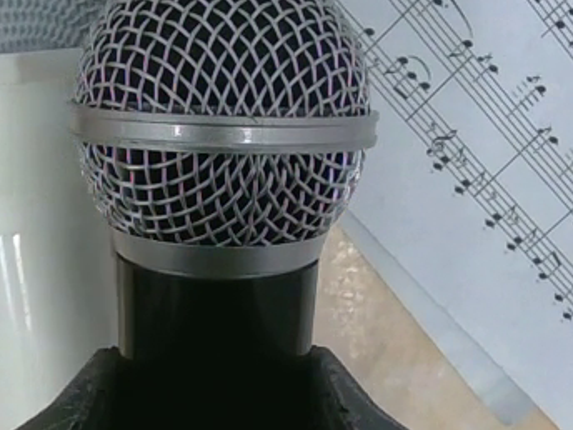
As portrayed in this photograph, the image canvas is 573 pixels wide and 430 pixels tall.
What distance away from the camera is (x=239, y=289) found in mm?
108

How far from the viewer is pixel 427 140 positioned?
184mm

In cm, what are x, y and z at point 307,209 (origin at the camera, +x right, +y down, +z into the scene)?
(0.3, -0.1, 10.8)

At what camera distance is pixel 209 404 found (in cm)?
11.3

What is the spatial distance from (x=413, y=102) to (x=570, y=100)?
4.1cm

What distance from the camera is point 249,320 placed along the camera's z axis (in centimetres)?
11.0

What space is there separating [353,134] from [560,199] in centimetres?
10.4

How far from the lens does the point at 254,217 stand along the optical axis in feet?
0.342

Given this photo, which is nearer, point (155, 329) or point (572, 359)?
point (155, 329)

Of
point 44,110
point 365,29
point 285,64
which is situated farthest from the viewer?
point 365,29

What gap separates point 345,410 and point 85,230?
0.237 feet

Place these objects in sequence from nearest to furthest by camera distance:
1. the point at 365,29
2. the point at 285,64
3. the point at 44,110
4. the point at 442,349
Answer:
the point at 285,64
the point at 44,110
the point at 365,29
the point at 442,349

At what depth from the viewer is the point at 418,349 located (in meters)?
0.200

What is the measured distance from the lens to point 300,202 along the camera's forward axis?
0.107 metres

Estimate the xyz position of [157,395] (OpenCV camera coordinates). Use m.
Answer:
(-0.021, 0.029, 0.114)

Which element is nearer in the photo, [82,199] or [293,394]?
[293,394]

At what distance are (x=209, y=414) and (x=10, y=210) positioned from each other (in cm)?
5.8

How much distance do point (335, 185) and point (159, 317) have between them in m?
0.034

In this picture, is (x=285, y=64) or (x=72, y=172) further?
(x=72, y=172)

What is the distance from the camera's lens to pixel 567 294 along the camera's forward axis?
199mm

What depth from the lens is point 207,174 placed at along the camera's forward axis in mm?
100

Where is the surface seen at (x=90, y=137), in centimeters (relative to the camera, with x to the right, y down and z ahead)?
(-2.9, -1.1, 10.4)

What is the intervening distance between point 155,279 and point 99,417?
0.073ft
